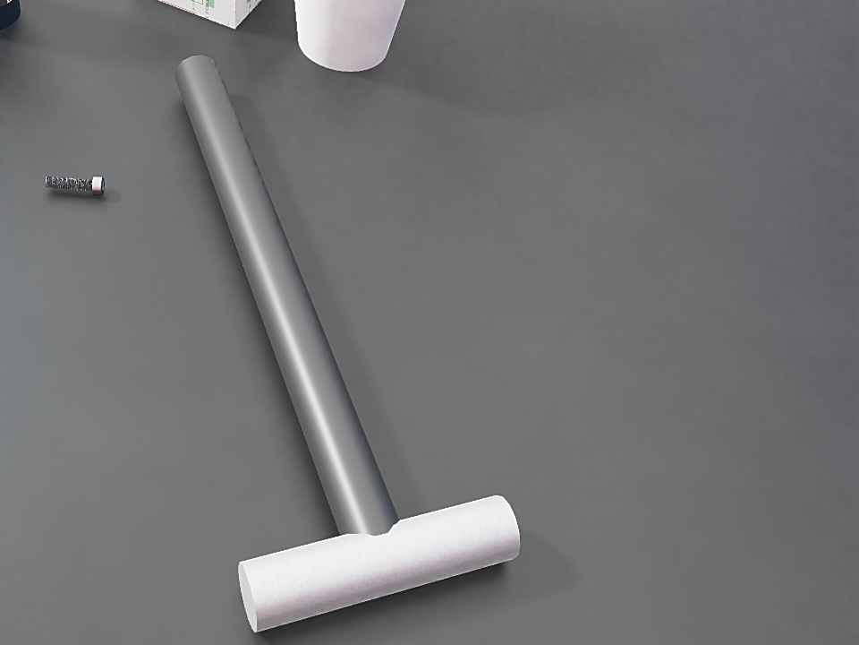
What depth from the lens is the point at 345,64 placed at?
64.7 centimetres

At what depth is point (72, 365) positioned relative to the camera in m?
0.485

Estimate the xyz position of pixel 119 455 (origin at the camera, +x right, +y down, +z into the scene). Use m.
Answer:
(-0.131, 0.056, 0.460)

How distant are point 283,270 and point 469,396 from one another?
0.345 feet

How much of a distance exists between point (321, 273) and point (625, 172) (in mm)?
201

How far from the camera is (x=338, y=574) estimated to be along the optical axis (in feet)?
1.360

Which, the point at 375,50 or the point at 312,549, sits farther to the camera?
the point at 375,50

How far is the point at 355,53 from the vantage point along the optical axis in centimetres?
64.0

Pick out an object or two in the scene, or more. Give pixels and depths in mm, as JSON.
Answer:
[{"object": "bolt", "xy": [77, 184], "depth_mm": 548}]

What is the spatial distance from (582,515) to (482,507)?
59mm

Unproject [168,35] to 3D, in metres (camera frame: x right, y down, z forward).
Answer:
(-0.155, -0.171, 0.646)

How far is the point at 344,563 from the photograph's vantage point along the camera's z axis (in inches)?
16.39

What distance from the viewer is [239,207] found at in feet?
1.747

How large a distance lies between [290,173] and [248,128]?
41 millimetres

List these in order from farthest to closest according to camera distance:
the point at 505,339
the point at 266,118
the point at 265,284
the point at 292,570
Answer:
the point at 266,118 → the point at 505,339 → the point at 265,284 → the point at 292,570

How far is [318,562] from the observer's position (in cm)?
41.5

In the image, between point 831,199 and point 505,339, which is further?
point 831,199

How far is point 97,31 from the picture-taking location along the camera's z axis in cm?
63.8
